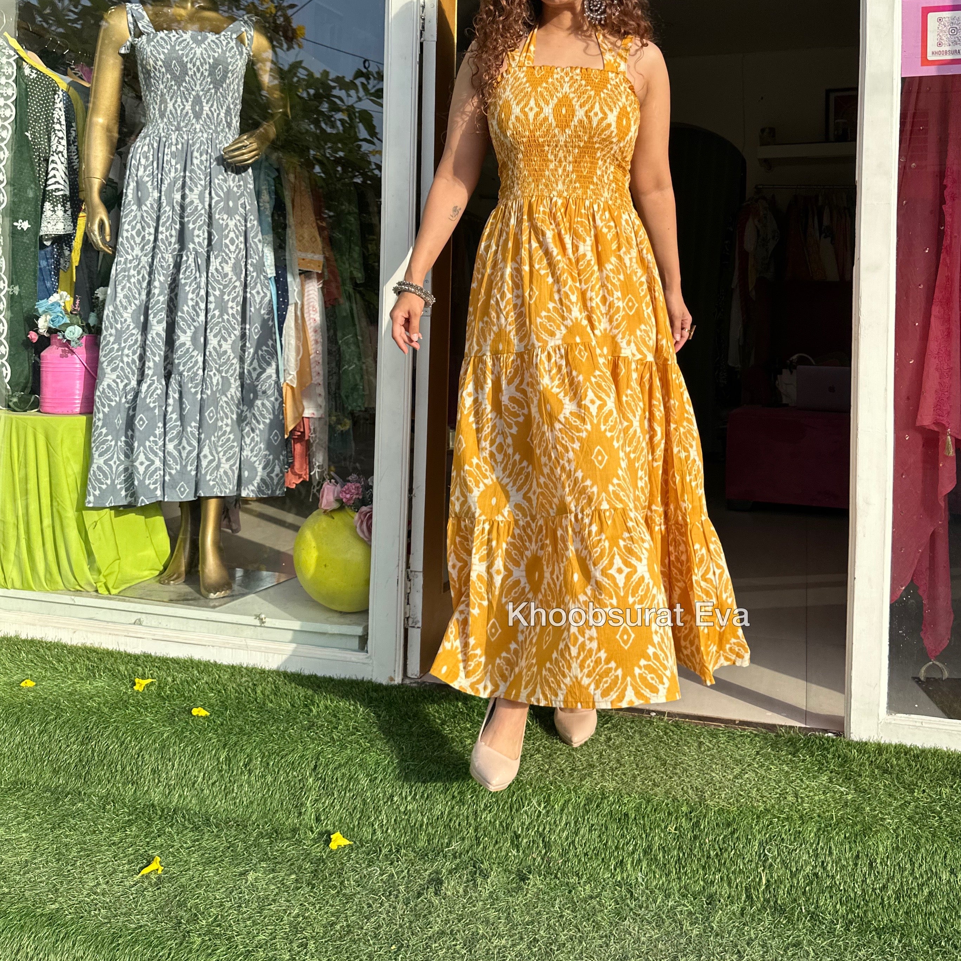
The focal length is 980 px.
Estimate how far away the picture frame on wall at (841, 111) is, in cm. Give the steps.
Endpoints: (841, 87), (841, 142)
True span ≈ 34.4 cm
Span in pixels = 142 - 87 = 55 px
Depth = focal length · true span / span in pixels = 980 · 34.4 / 55 = 612.9 cm
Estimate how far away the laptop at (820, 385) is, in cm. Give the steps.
Endpoints: (796, 387), (850, 387)
True span ≈ 26.4 cm
Span in pixels = 850 - 796 = 54 px
Depth = focal length · true span / span in pixels = 980 · 26.4 / 54 = 479.1 cm
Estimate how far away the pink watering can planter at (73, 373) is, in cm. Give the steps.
Endpoints: (57, 334), (57, 414)
True span ≈ 23.4 cm
Span in pixels = 414 - 334 = 80 px
Depth = focal length · true span / span in pixels = 980 · 23.4 / 80 = 286.6 cm
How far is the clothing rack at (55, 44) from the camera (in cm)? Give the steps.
Endpoints: (15, 32), (90, 68)
True span ≈ 24.9 cm
Span in pixels = √((90 - 15)² + (68 - 32)²) = 83 px
Depth = focal length · true span / span in pixels = 980 · 24.9 / 83 = 294.0 cm
